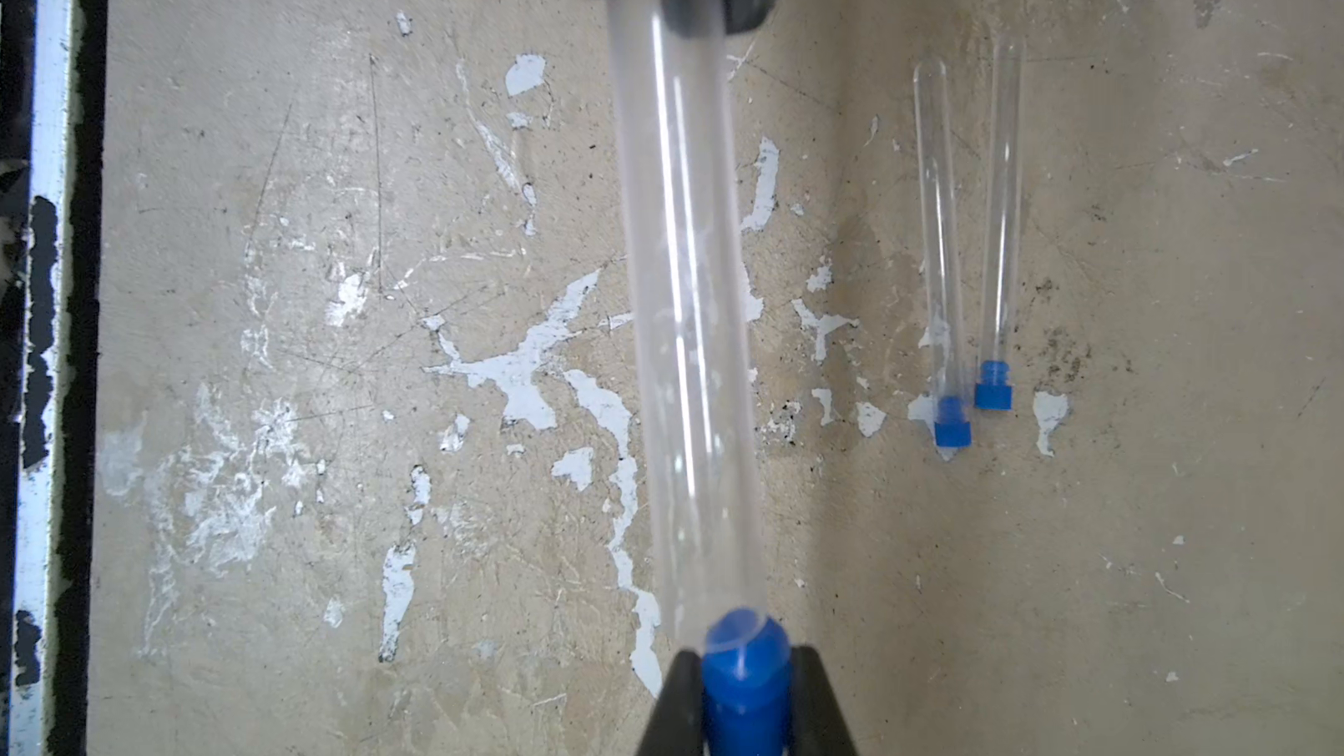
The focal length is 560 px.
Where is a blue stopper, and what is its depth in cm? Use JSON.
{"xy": [749, 732], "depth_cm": 8.1}
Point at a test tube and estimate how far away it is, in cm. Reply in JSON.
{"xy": [949, 391], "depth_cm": 26.2}
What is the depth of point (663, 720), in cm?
7.6
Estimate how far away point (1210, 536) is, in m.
0.310
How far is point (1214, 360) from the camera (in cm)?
30.5
